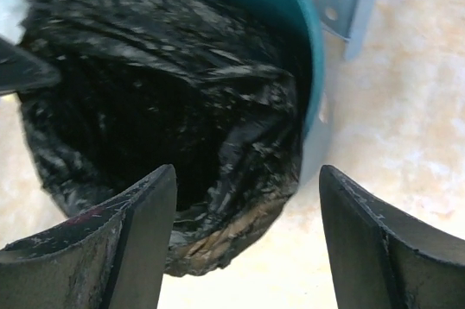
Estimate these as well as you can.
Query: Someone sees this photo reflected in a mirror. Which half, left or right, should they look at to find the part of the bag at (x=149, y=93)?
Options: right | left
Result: right
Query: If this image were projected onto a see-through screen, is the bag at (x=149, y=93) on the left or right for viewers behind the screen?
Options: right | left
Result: right
